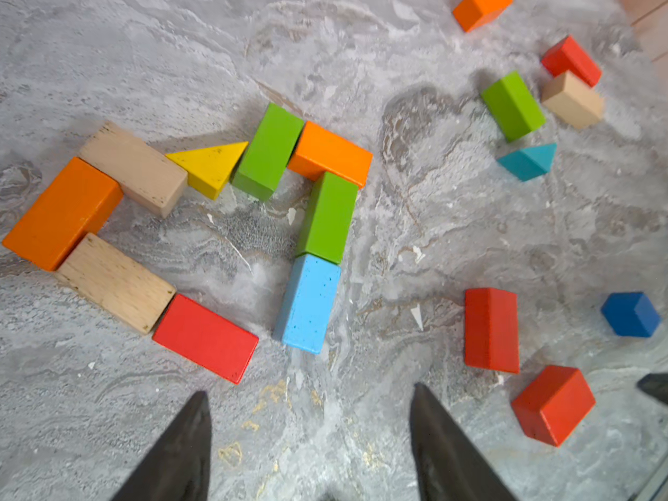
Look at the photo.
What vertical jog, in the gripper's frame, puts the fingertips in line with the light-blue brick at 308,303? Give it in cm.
7.6 centimetres down
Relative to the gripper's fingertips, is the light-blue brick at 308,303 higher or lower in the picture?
higher
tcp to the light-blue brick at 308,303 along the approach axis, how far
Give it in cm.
approx. 12.0 centimetres
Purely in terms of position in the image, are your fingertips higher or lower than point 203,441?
higher
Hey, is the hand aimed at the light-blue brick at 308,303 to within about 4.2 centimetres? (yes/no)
no
